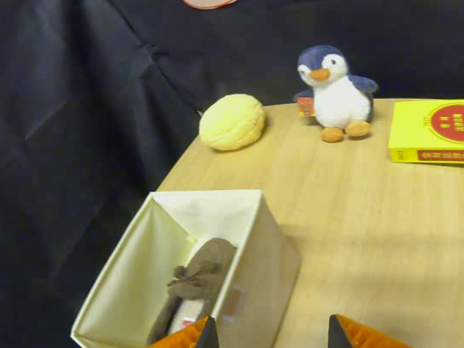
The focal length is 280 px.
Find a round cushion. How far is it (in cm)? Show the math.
Pixel: (232, 121)
Endpoints: (199, 123), (265, 123)
Span in the image = 265 - 199 = 66 px
Actual span ≈ 15.9 cm
Distance from the camera = focal length × actual span / span in the image = 280 × 15.9 / 66 = 67.5 cm
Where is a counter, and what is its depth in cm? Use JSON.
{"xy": [396, 247], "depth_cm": 37.9}
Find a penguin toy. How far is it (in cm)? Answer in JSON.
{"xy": [334, 93], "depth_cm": 52.1}
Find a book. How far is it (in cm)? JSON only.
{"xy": [458, 131], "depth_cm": 40.4}
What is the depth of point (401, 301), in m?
0.324
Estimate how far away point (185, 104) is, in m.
1.078
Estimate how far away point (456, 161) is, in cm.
40.7
